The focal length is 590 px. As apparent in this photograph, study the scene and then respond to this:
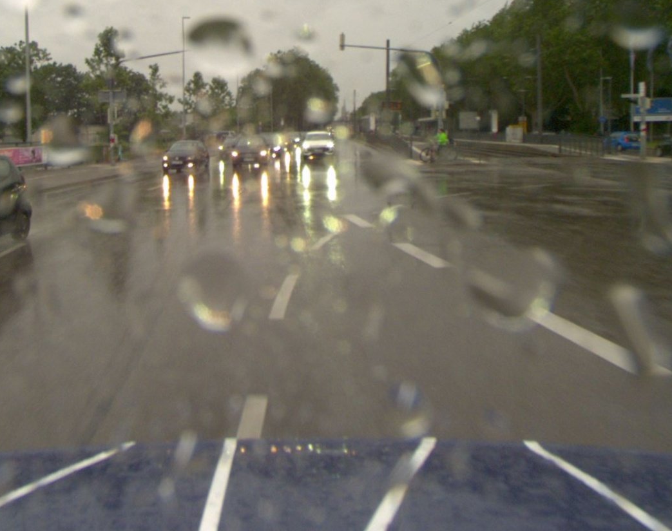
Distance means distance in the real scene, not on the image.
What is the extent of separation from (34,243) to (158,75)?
135 ft

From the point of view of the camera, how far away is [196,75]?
58726 millimetres

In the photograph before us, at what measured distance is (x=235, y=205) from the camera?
1395 cm

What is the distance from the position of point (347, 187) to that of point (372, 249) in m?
9.30

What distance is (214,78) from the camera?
70548 mm

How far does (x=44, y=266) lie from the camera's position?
7.53 meters

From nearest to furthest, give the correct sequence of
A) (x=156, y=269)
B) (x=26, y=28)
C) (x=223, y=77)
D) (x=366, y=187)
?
(x=156, y=269) → (x=366, y=187) → (x=26, y=28) → (x=223, y=77)

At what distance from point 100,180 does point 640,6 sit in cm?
5595

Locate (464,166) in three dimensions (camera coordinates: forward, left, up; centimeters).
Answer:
(2572, -511, 426)

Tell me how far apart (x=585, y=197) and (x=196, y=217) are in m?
9.13

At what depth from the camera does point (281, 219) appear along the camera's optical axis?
11574mm

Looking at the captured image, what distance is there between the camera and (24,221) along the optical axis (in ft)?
28.4

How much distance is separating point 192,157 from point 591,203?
670 inches

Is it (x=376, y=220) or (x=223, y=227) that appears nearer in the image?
(x=223, y=227)

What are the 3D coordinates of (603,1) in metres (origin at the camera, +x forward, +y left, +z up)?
(58.61, -25.33, 25.78)

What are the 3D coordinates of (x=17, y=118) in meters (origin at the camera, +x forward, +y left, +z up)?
(66.43, 40.48, 17.80)

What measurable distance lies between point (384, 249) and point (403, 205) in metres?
4.83

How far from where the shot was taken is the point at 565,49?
198 feet

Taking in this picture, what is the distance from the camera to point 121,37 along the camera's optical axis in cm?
3444

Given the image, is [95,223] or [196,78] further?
[196,78]

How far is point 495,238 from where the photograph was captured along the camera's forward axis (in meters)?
9.62

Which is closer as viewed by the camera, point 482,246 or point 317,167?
point 482,246

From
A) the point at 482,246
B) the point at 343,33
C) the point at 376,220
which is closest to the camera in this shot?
the point at 482,246
